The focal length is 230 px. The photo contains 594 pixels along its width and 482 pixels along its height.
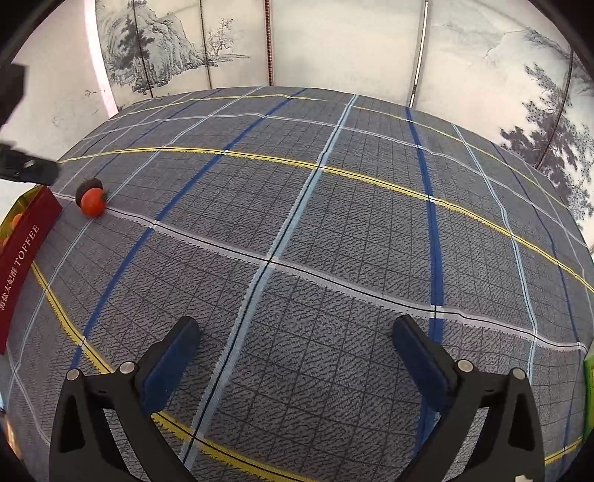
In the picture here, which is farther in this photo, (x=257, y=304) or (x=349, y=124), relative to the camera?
(x=349, y=124)

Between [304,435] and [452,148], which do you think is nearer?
[304,435]

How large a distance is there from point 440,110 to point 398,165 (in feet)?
1.947

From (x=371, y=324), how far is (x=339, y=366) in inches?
1.11

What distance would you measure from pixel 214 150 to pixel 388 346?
0.241 metres

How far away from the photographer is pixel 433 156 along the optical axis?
222 mm

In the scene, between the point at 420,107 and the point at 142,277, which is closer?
the point at 142,277

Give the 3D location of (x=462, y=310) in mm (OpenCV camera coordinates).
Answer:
(104, 37, 112)

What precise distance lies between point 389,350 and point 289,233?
9.4cm

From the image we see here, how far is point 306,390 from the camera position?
93 mm

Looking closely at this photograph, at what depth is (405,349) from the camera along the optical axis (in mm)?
91

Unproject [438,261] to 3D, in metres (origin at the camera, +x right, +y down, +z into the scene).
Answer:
(0.098, 0.007, 0.134)

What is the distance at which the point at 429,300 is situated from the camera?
0.388ft

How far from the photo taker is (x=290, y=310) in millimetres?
118

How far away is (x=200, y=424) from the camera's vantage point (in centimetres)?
8.0

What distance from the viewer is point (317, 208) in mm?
163

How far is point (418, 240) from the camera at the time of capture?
14.5 centimetres

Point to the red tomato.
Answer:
(92, 200)
